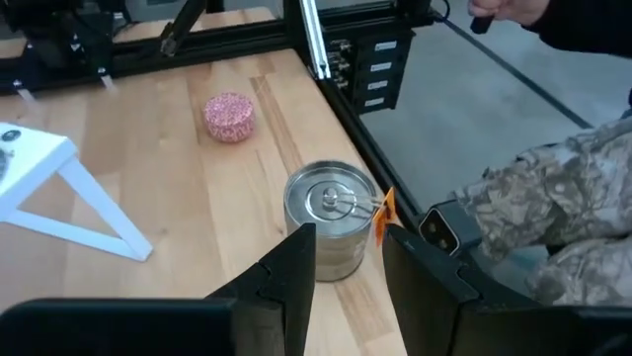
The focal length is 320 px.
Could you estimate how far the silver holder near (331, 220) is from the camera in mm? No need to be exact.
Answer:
The camera is 251mm from the silver holder near (331, 220).
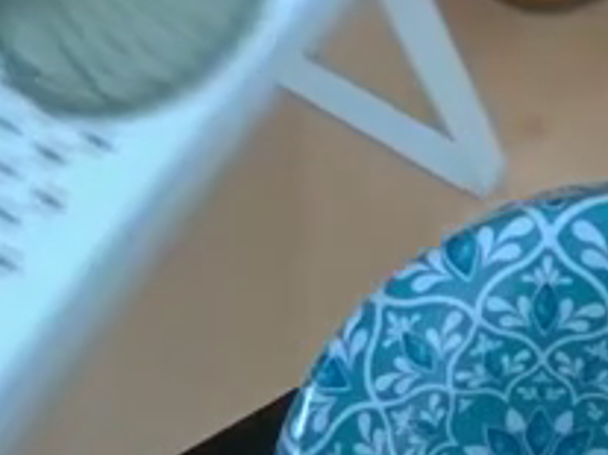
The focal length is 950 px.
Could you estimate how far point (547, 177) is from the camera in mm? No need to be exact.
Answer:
The camera is 349mm from point (547, 177).
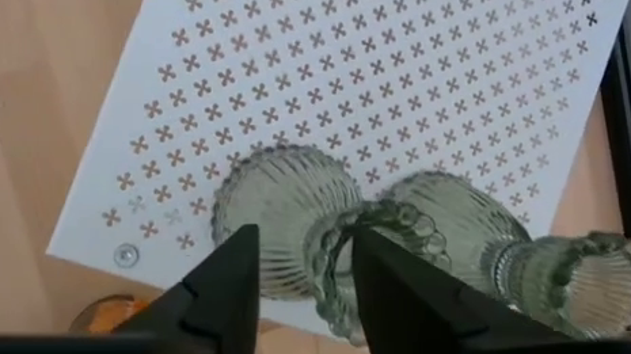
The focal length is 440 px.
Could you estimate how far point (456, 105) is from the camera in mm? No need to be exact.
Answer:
The camera is 223mm from point (456, 105).
